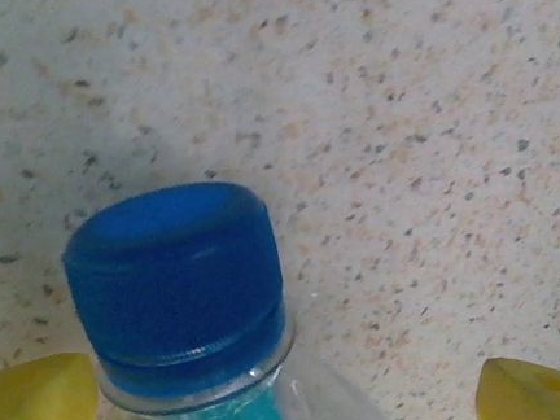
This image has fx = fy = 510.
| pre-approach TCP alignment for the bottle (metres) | 0.011 to the left, then 0.005 down |
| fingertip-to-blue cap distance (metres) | 0.030 |
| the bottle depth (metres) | 0.092 |
